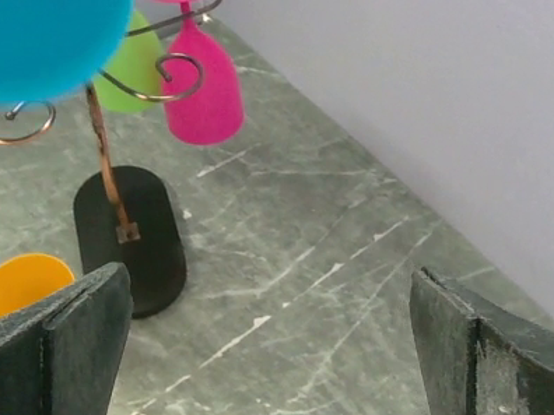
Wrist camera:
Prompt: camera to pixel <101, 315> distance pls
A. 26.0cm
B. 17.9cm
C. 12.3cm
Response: C

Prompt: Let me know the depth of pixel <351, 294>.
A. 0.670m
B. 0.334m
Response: A

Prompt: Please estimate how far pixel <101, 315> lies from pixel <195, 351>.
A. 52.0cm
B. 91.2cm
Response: A

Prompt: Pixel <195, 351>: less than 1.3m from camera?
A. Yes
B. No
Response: A

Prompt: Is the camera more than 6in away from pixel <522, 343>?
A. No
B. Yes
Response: A

